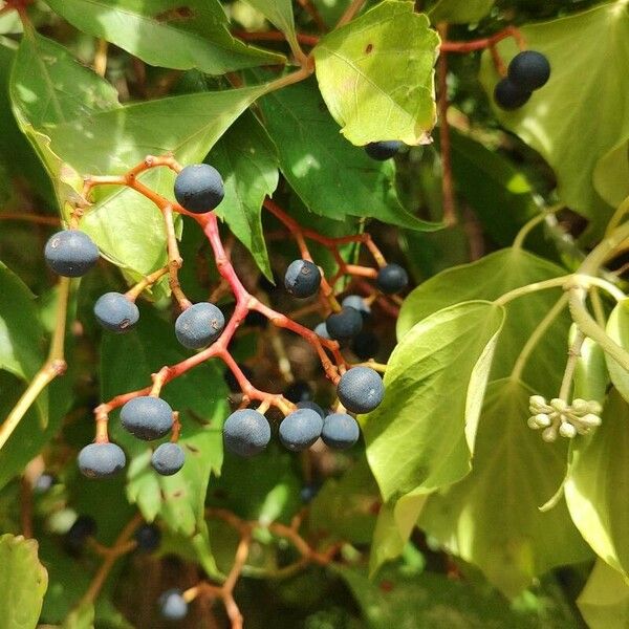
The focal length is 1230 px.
I need the width of the green leaf at (193, 417). 2.0 centimeters or so.
real length of the flower bud cluster at (563, 416)? 1.0 centimeters or so.
What size is the berry cluster at (522, 79) along its longest edge? around 1.1 centimeters
i need the depth for the green leaf at (193, 417) The depth is 20.6 centimeters.
